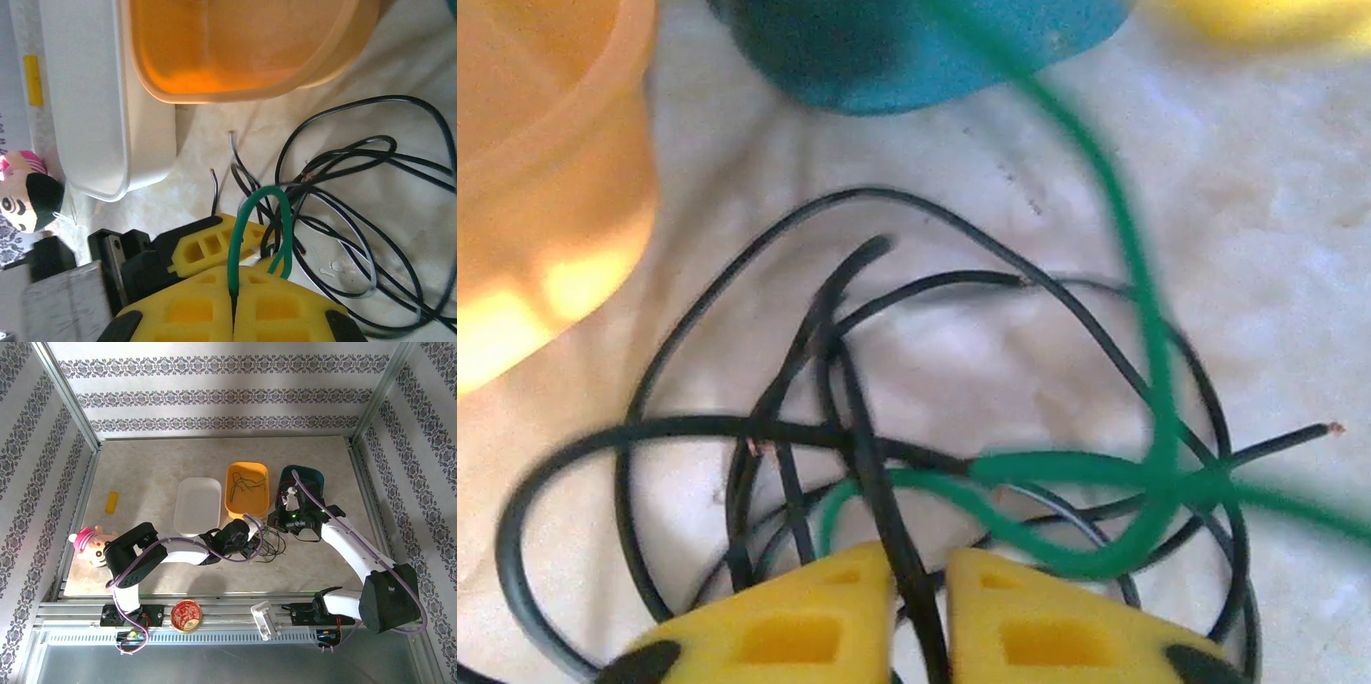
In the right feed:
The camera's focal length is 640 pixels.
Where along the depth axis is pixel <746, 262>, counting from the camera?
It's roughly 0.164m from the lens.
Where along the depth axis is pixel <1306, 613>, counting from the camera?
It's roughly 0.146m from the lens.
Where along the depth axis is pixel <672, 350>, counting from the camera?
It's roughly 0.151m from the lens.
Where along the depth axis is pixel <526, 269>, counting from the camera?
It's roughly 0.113m from the lens.
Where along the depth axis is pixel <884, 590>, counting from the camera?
It's roughly 0.078m from the lens.
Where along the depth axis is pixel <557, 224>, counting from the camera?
It's roughly 0.110m from the lens.
